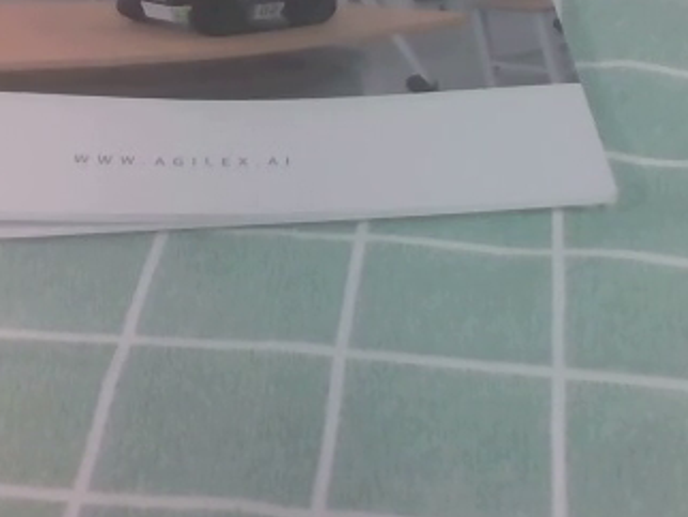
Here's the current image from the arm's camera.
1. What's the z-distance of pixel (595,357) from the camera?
11.1 in.
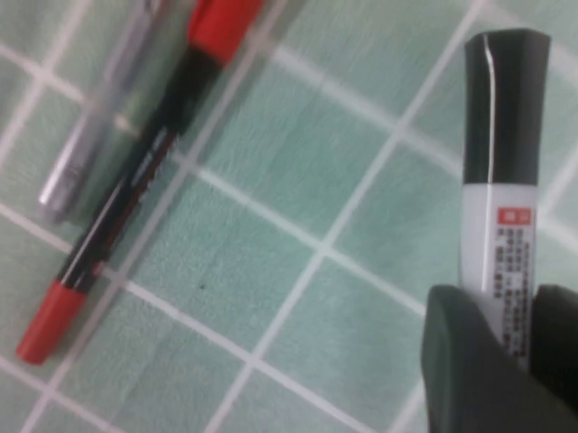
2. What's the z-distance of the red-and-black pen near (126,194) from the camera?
6.0 in.
